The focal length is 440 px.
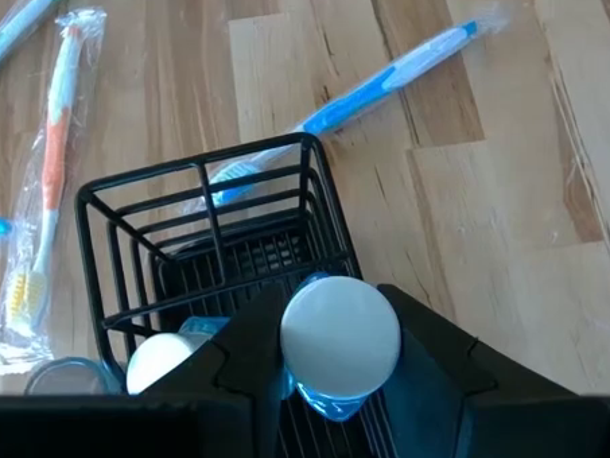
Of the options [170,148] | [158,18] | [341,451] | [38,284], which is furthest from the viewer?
[158,18]

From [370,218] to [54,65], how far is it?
0.212 m

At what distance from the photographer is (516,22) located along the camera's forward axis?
26.2 centimetres

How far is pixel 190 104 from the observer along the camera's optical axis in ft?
0.823

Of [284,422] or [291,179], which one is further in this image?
[291,179]

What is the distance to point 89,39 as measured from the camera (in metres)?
0.263

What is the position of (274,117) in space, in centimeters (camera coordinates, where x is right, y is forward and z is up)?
(-1.8, 24.7, 6.3)

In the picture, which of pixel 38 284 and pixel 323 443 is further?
pixel 38 284

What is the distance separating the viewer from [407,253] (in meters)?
0.224

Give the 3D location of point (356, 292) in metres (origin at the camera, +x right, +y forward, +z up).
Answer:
(0.009, 0.082, -0.012)

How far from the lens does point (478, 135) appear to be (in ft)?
0.794

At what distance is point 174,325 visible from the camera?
0.208 metres

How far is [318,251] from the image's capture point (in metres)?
0.211

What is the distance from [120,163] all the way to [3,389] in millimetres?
130

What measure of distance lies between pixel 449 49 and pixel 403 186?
0.086 meters

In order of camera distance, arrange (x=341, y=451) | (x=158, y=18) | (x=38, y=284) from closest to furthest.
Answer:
1. (x=341, y=451)
2. (x=38, y=284)
3. (x=158, y=18)

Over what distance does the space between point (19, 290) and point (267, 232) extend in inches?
4.86

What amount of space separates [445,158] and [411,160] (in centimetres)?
1.8

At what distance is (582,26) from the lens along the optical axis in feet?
0.853

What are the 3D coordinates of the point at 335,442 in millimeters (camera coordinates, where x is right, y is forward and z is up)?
(14, 191, -95)

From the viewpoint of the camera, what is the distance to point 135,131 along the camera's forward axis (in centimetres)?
24.6

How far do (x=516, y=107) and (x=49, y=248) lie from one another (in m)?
0.266

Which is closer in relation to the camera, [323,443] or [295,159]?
[323,443]
